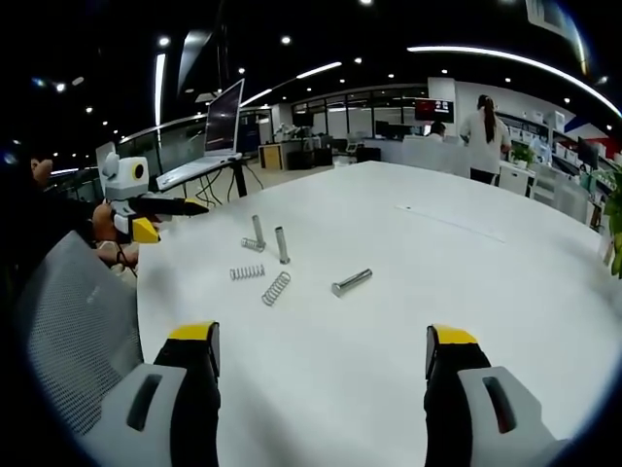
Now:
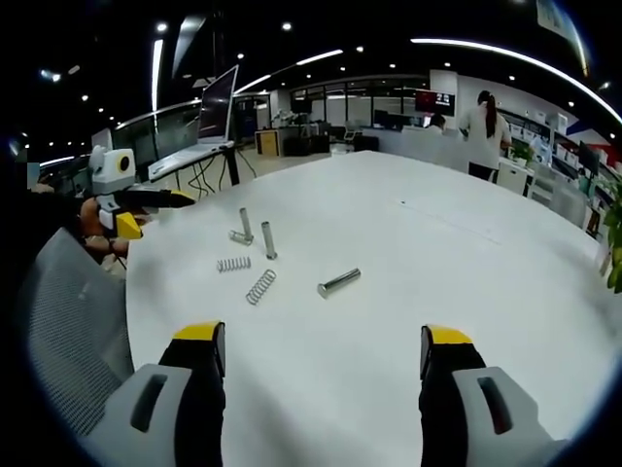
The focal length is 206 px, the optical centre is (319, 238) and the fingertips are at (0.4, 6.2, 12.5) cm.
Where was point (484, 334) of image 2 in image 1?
[490, 331]
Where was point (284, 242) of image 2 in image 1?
[295, 248]
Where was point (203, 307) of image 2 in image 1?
[218, 312]
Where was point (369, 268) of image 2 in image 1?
[379, 269]
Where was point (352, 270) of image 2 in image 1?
[363, 271]
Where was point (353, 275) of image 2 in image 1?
[364, 276]
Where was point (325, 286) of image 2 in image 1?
[339, 285]
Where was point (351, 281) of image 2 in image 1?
[363, 281]
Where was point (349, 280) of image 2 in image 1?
[361, 280]
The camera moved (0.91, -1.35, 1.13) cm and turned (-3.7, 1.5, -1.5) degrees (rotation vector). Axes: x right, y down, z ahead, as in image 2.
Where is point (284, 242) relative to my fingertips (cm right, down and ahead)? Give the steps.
In image 1: (295, 248)
Lens distortion: small
With the camera's turn undone = (295, 248) rotated by (3.7, -1.5, 1.5) degrees = (289, 234)
Parallax in y = 234 - 242 = -8 px, too small to triangulate
Depth ≈ 34.0 cm
Right of the camera = (x - centre x) · depth / focal length = (284 - 319) · 34.0 / 206 = -5.8 cm
Down from the camera = (y - centre y) · depth / focal length = (242 - 238) · 34.0 / 206 = 0.7 cm
From the fingertips = (right, down, depth) - fingertips = (-5.8, 0.7, 34.0) - (0.4, 6.2, 12.5) = (-6.2, -5.5, 21.5) cm
Between the fingers? no
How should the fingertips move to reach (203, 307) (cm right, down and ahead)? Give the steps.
In image 1: (218, 312)
Lens distortion: too large to triangulate
Depth ≈ 22.3 cm
Right of the camera ≈ -14.8 cm
Down from the camera ≈ 8.9 cm
From the fingertips = (right, down, depth) - fingertips = (-14.8, 8.9, 22.3) - (0.4, 6.2, 12.5) = (-15.2, 2.7, 9.8) cm
Between the fingers? no
